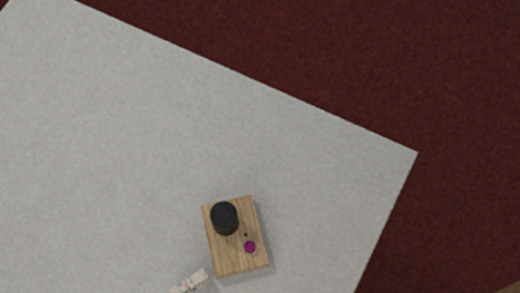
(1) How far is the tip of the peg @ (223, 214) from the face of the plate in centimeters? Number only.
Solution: 4.5
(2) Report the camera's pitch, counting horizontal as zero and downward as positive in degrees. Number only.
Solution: 66
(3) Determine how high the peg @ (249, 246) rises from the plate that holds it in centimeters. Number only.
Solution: 1.0
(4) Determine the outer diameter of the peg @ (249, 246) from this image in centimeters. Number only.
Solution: 1.7
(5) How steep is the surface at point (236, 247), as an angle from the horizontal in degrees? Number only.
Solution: 0
